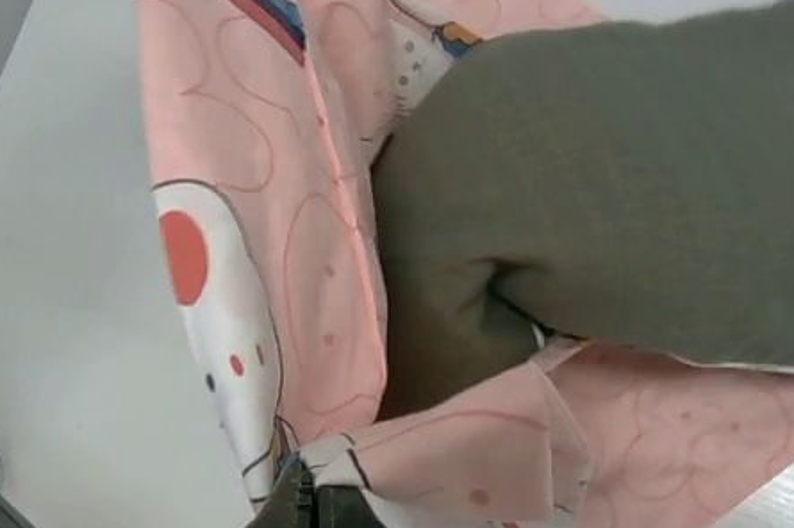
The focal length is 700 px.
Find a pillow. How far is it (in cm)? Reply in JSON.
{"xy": [630, 184], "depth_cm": 26.7}
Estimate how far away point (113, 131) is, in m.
0.593
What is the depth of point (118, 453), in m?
0.519
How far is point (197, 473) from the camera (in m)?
0.476
